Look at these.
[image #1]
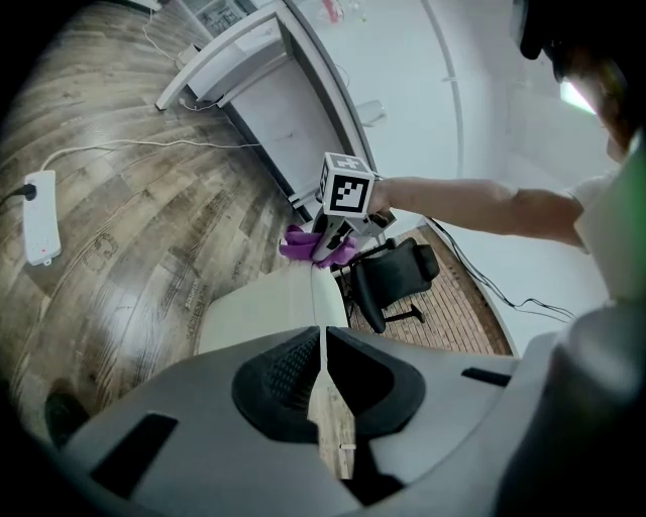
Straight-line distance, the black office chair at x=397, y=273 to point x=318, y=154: 1.29 metres.
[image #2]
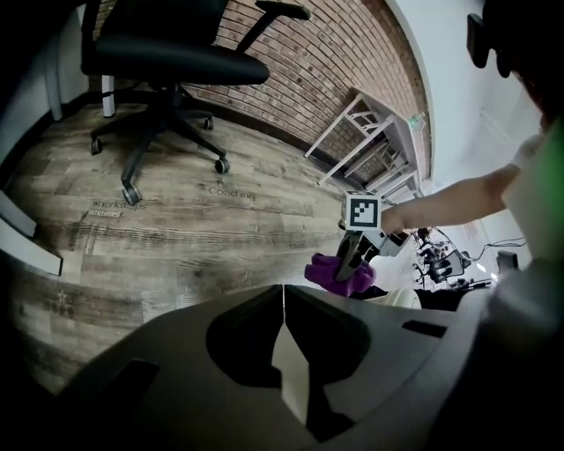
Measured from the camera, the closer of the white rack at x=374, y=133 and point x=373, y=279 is point x=373, y=279.
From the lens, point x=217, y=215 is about 0.46 metres away.
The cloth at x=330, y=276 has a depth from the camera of 0.28 metres.
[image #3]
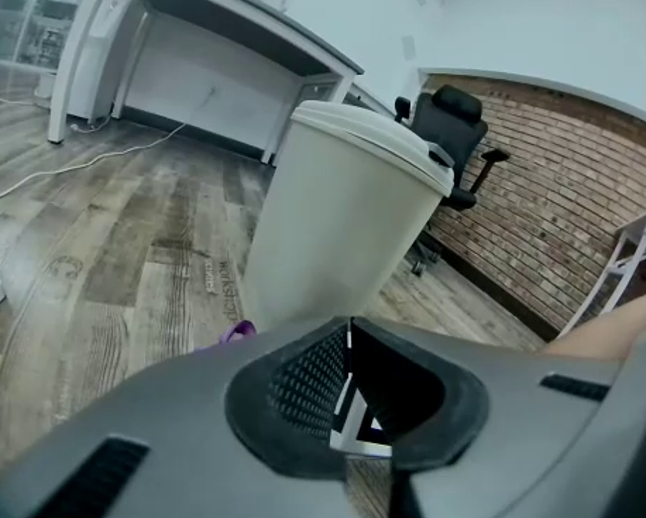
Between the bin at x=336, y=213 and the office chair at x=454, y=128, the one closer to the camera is the bin.
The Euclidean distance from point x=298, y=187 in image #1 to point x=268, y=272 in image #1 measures 1.03 metres.
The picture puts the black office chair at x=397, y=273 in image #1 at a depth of 1.28 metres.
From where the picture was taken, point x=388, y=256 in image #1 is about 1.30 metres away.
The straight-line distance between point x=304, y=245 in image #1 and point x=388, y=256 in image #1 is 1.17 metres.
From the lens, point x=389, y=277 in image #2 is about 1.07 metres away.
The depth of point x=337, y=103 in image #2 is 0.83 metres.
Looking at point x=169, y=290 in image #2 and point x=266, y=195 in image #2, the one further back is point x=266, y=195 in image #2.
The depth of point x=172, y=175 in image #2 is 0.42 metres.
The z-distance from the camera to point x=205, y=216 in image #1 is 0.54 metres.
